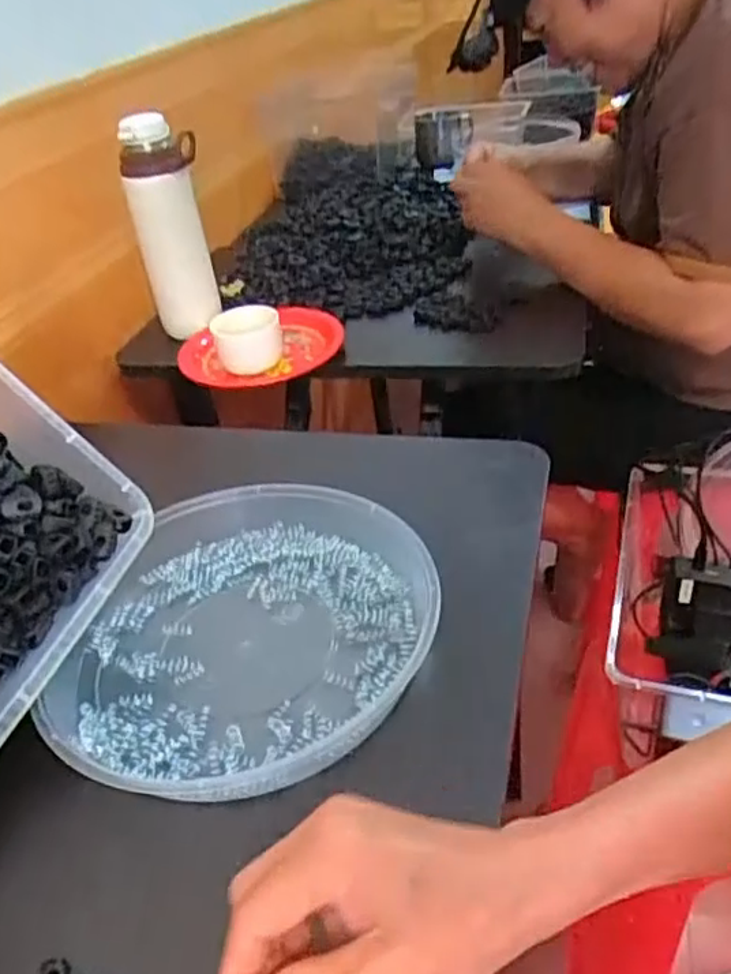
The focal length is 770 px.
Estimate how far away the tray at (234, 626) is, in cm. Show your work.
Endpoints: (348, 491), (149, 796)
True size ≈ 21.9 cm
Size in pixels = √((348 − 149)² + (796 − 491)²) = 364 px
Depth = focal length × true size / size in pixels = 770 × 21.9 / 364 = 46.3 cm
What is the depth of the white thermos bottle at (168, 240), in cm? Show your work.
Endpoints: (150, 111), (186, 339)
True size ≈ 23.8 cm
Size in pixels = √((186 − 150)² + (339 − 111)²) = 231 px
Depth = focal length × true size / size in pixels = 770 × 23.8 / 231 = 79.3 cm
